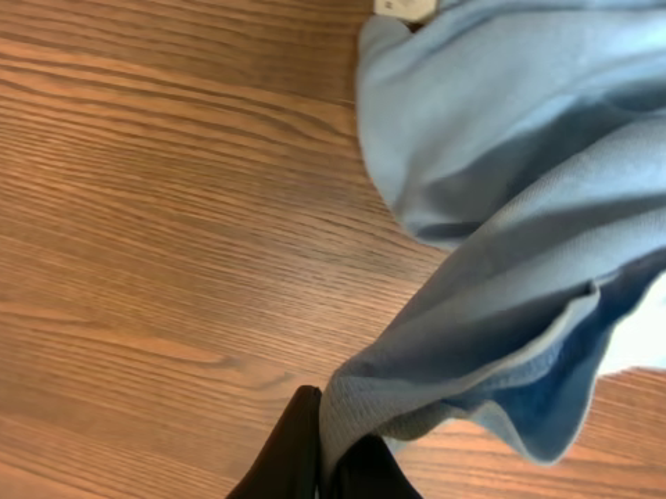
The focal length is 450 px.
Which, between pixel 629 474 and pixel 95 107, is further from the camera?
pixel 629 474

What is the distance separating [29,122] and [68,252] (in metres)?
0.076

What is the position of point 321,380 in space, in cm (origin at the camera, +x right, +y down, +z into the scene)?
(-0.7, 7.9, 27.2)

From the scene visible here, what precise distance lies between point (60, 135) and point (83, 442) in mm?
249

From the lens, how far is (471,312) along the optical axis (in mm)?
143

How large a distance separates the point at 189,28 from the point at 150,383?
224 millimetres

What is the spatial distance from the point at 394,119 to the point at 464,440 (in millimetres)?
199

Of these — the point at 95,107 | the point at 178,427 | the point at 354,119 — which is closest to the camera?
the point at 354,119

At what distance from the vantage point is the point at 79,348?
0.982 feet

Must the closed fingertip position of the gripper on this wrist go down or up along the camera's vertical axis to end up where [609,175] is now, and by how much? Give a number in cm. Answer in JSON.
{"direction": "up", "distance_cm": 5.8}

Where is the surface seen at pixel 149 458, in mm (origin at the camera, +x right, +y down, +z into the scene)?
(-141, 160, 341)

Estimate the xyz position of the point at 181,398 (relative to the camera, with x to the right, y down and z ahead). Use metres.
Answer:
(-0.103, 0.101, 0.303)

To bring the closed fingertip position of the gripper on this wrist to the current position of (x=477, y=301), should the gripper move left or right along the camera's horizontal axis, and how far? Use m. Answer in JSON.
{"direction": "right", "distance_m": 0.048}

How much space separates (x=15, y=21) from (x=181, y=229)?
0.394ft

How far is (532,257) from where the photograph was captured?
145mm

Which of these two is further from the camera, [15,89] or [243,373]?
[243,373]

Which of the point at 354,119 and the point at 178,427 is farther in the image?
the point at 178,427

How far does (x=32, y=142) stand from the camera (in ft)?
0.763

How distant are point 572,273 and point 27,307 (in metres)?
0.314

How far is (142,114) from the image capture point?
214 mm

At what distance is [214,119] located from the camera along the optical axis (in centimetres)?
20.9

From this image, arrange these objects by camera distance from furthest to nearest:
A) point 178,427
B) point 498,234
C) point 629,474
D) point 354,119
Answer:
1. point 178,427
2. point 629,474
3. point 354,119
4. point 498,234

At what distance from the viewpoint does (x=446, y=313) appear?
0.141 meters

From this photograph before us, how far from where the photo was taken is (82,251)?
0.260 metres

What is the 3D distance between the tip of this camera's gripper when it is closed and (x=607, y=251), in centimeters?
10.9

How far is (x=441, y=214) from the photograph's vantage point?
0.635ft

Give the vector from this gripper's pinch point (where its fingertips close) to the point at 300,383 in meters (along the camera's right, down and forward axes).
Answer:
(-0.018, 0.048, 0.181)
